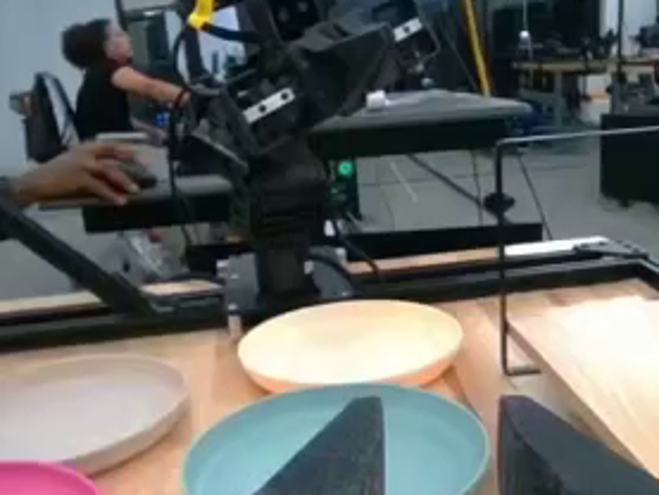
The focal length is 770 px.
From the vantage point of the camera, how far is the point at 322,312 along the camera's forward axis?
0.703 m

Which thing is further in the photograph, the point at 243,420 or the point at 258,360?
the point at 258,360

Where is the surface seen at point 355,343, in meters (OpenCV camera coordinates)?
(0.024, 0.084, 0.669)

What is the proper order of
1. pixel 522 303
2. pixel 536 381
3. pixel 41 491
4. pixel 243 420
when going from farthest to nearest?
pixel 522 303 → pixel 536 381 → pixel 243 420 → pixel 41 491

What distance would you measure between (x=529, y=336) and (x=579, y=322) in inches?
1.71

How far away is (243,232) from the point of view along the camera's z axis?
2.449 feet

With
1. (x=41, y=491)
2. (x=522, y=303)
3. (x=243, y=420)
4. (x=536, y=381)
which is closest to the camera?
(x=41, y=491)

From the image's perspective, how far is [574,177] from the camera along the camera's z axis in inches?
180.16

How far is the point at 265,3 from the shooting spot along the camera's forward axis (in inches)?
23.18

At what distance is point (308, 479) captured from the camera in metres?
0.078

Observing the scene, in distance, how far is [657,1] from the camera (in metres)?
4.736

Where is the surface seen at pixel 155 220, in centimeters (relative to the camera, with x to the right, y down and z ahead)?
(-26.0, -4.0, 118.8)

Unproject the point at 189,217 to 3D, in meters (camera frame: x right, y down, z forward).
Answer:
(-0.210, -0.043, 1.185)

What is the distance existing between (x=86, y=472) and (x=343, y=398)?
6.94 inches

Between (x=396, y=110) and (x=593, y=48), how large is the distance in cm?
399.6

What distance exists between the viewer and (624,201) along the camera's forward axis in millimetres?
4188

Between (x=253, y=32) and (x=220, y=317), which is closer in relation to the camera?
(x=253, y=32)

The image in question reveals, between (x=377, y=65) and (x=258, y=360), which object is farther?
(x=258, y=360)

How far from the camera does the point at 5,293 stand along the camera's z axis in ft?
2.838

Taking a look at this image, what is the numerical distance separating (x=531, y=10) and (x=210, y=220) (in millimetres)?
4113

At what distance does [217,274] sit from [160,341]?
6.08 inches

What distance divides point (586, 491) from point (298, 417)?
1.560 ft

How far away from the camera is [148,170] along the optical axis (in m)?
1.224
